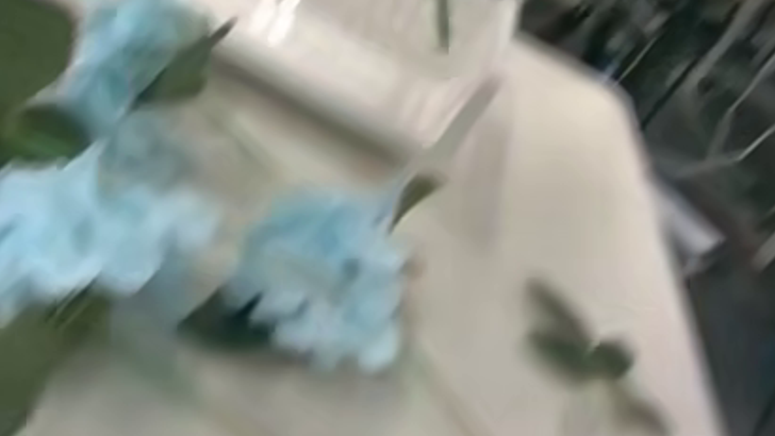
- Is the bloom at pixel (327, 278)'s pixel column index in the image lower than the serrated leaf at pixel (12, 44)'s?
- no
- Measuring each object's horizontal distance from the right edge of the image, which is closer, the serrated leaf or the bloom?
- the bloom
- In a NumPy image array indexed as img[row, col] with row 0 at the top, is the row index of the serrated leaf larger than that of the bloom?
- no
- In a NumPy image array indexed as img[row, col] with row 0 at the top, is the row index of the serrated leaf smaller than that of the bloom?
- yes
